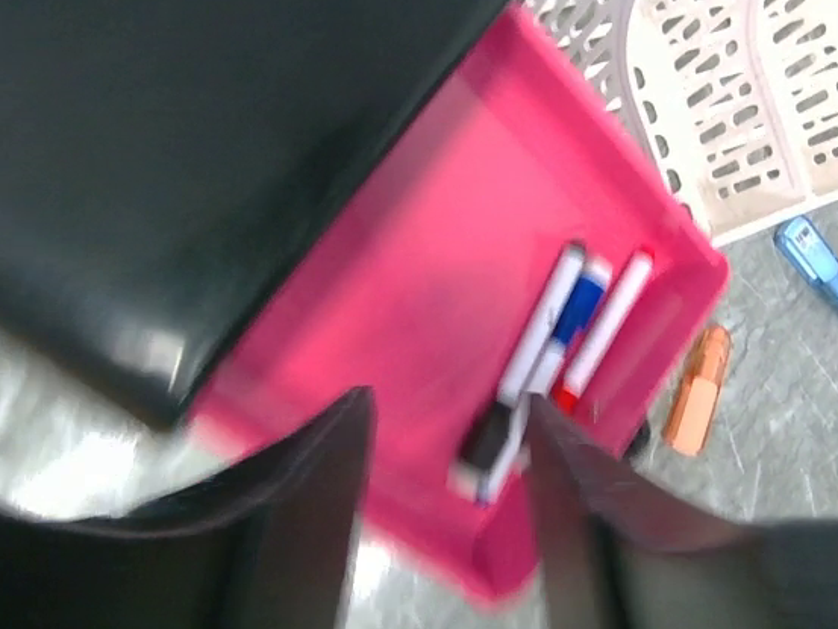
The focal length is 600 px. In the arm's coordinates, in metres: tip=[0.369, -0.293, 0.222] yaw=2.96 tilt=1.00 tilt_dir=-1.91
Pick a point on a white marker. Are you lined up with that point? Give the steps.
White marker: at (632, 282)
Where the gripper would land if lowered straight down: (405, 398)
Error right in the image: about 0.097 m
Error up in the image: about 0.051 m
Image right, in the arm's axes = (cos(yaw), sin(yaw)) = (cos(2.96), sin(2.96)) = (-0.984, 0.181)
Image up, in the arm's axes = (-sin(yaw), cos(yaw)) = (-0.181, -0.984)
Move = error right * image right + error up * image up = 0.097 * (-0.984, 0.181) + 0.051 * (-0.181, -0.984) = (-0.105, -0.033) m
Target = tip + move = (0.369, -0.293) + (-0.105, -0.033) = (0.264, -0.326) m
Distance to move = sqrt((-0.105)^2 + (-0.033)^2) = 0.110 m
Lined up (within 0.02 m)? 0.110 >= 0.02, so no
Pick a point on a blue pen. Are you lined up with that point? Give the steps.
Blue pen: at (797, 238)
Where the gripper would land if lowered straight down: (405, 398)
Error right in the image: about 0.278 m
Error up in the image: about 0.110 m
Image right, in the arm's axes = (cos(yaw), sin(yaw)) = (cos(2.96), sin(2.96)) = (-0.984, 0.181)
Image up, in the arm's axes = (-sin(yaw), cos(yaw)) = (-0.181, -0.984)
Move = error right * image right + error up * image up = 0.278 * (-0.984, 0.181) + 0.110 * (-0.181, -0.984) = (-0.293, -0.058) m
Target = tip + move = (0.369, -0.293) + (-0.293, -0.058) = (0.076, -0.351) m
Distance to move = sqrt((-0.293)^2 + (-0.058)^2) = 0.299 m
Lined up (within 0.02 m)? 0.299 >= 0.02, so no
